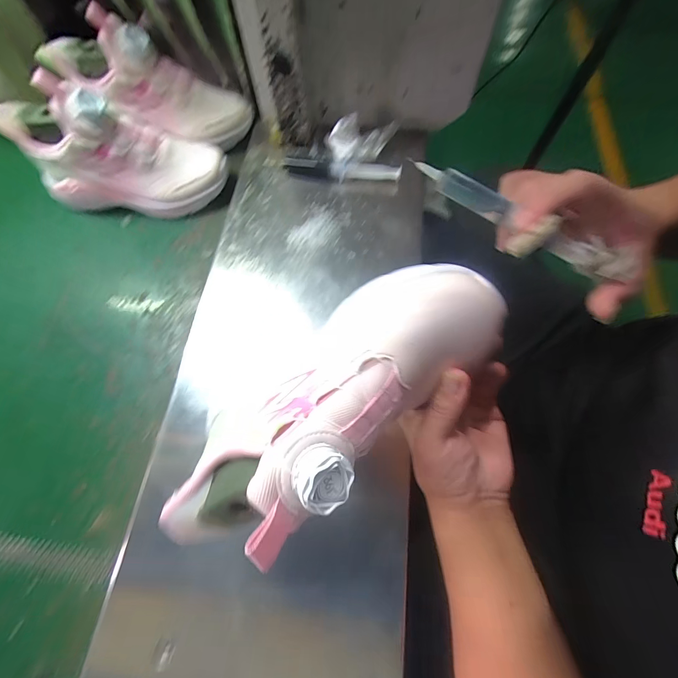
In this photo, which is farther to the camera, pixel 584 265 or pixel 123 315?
pixel 123 315

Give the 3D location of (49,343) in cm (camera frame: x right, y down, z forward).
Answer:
(-33.2, 0.5, 37.7)

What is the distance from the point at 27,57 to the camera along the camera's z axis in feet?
1.29

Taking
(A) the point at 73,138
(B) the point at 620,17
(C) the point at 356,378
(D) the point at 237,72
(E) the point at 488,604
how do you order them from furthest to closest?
(B) the point at 620,17, (D) the point at 237,72, (A) the point at 73,138, (E) the point at 488,604, (C) the point at 356,378

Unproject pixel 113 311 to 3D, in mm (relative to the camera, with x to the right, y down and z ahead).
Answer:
(-263, -32, 385)

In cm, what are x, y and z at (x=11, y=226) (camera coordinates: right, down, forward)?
(-42.2, -14.5, 42.3)

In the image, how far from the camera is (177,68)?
1.324 feet

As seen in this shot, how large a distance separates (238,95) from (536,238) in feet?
1.36

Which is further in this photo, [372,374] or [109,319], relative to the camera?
[109,319]

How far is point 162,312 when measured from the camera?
0.39 metres

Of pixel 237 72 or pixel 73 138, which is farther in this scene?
pixel 237 72

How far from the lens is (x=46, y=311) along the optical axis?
1.291 ft

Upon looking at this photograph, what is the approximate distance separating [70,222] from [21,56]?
0.20 m

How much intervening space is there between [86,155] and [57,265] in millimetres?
138

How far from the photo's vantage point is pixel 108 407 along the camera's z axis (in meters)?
0.35

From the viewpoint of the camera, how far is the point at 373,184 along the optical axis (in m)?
0.41

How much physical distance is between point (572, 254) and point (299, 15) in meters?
0.36

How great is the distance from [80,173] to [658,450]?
60.5 centimetres

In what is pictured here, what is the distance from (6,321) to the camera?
39.4 centimetres

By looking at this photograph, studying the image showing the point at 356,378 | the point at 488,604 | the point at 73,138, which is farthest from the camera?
the point at 73,138

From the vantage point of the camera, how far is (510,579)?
21.7 centimetres

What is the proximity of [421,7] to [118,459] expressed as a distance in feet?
1.71

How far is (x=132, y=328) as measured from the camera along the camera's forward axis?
376 mm
